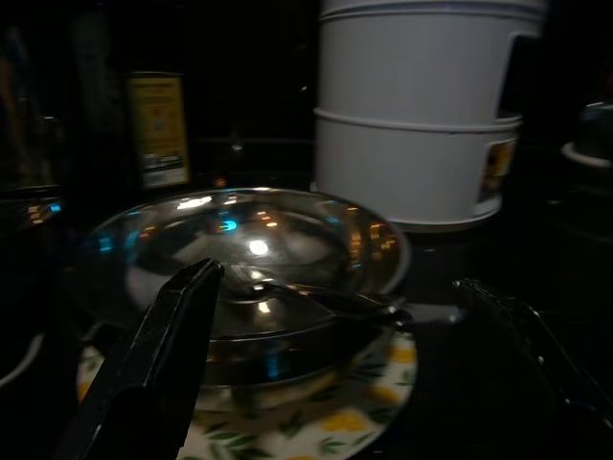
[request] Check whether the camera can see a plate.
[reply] yep
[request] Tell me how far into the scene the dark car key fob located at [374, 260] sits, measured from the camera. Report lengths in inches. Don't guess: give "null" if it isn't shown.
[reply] null
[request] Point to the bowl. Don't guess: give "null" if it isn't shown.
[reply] [239, 240]
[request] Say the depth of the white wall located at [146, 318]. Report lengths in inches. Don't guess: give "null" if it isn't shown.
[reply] null
